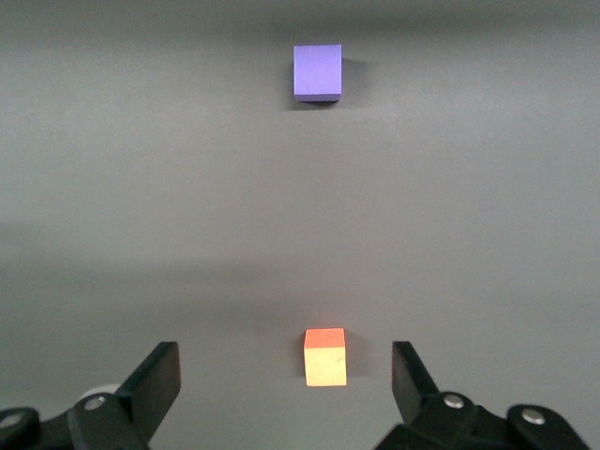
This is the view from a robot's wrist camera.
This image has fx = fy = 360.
Can you tell how far the purple block at (317,63) is from the camera? [centimeters]

46.1 cm.

Quick one: is the purple block at (317,63) under 4 cm wide? Yes or no?

No.

